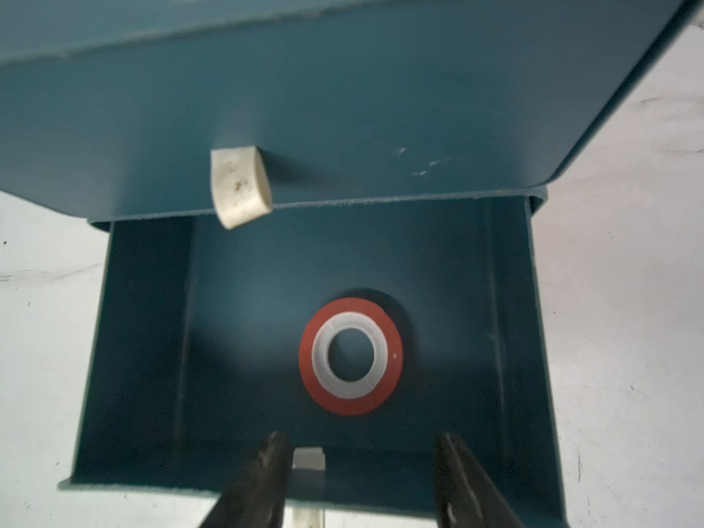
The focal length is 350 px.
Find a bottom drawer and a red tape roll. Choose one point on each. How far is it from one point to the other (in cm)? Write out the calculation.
Bottom drawer: pixel (212, 296), depth ≈ 18.2 cm
Red tape roll: pixel (337, 404), depth ≈ 15.7 cm
Gap in the image plane ≈ 7.9 cm
Depth gap = 18.2 - 15.7 = 2.5 cm
Distance = √(gap in the image plane² + depth gap²) = √(7.9² + 2.5²) = 8.3 cm
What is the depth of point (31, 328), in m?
0.318
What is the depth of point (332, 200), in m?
0.121
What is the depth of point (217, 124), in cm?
8.3
